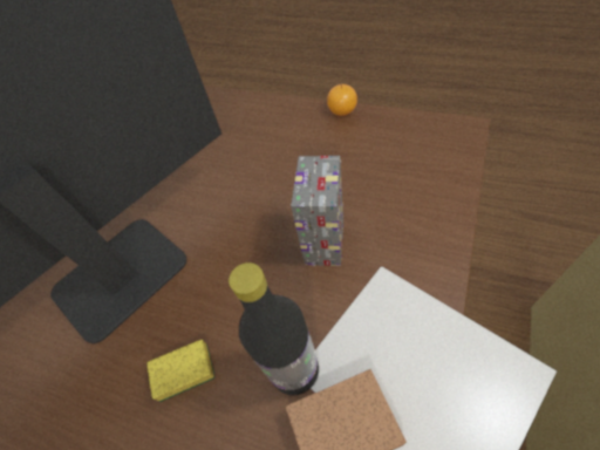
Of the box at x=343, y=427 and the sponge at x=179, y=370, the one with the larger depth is the sponge.
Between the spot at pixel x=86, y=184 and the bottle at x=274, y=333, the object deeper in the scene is the spot at pixel x=86, y=184.
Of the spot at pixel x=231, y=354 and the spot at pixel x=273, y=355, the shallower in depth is the spot at pixel x=273, y=355.
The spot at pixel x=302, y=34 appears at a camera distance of 269.0 centimeters.
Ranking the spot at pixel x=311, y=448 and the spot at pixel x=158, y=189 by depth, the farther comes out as the spot at pixel x=158, y=189.
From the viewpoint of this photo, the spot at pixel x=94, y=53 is 49.5 centimeters away.
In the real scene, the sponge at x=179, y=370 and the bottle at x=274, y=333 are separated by 26.6 centimeters, point to point.
